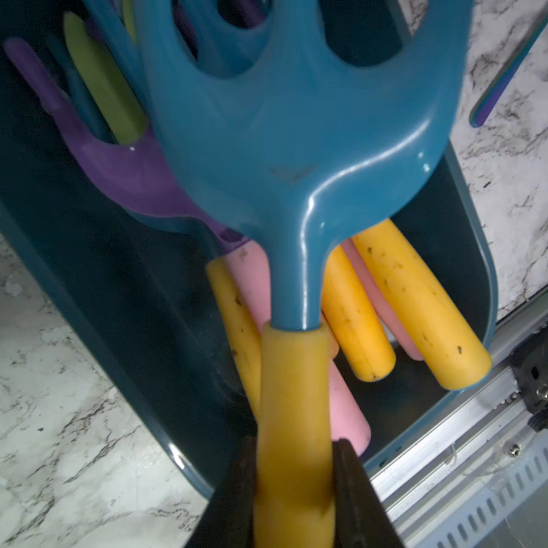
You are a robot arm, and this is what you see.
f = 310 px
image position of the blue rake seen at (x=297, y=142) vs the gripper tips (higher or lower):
higher
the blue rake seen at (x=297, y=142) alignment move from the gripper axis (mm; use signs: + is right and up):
2, 83
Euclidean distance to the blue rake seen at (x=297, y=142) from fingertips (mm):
83
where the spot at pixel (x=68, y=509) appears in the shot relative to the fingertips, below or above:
below
